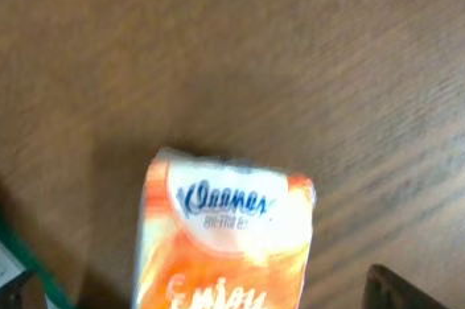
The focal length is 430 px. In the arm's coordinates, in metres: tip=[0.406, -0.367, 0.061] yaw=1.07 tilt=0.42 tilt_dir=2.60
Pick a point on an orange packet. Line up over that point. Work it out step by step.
Orange packet: pixel (225, 233)
Spot straight below the gripper: (202, 250)
Error right in the image: about 0.006 m
Error up in the image: about 0.006 m
Image right, in the arm's axes = (cos(yaw), sin(yaw)) = (cos(1.07), sin(1.07)) = (0.480, 0.877)
Image up, in the arm's axes = (-sin(yaw), cos(yaw)) = (-0.877, 0.480)
Move = error right * image right + error up * image up = 0.006 * (0.480, 0.877) + 0.006 * (-0.877, 0.480) = (-0.002, 0.008) m
Target = tip + move = (0.406, -0.367) + (-0.002, 0.008) = (0.404, -0.359) m
Distance to move = sqrt((-0.002)^2 + 0.008^2) = 0.008 m
Lined up before moving (within 0.02 m)? 0.008 < 0.02, so yes
